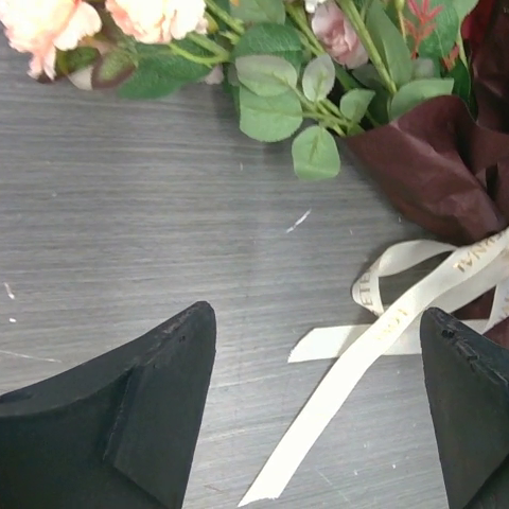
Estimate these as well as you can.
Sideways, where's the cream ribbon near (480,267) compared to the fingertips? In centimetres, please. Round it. Right by 11 centimetres
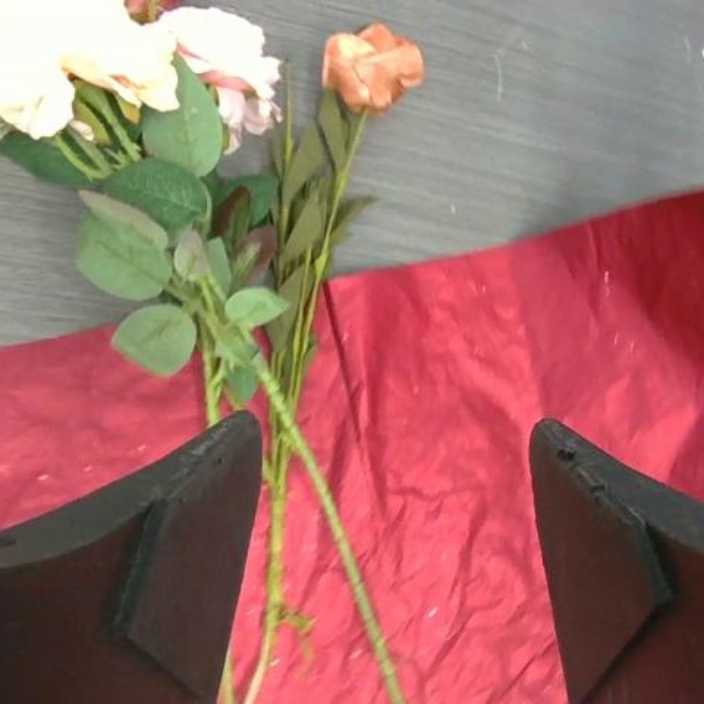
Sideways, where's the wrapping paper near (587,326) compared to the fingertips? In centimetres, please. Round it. Right by 11 centimetres
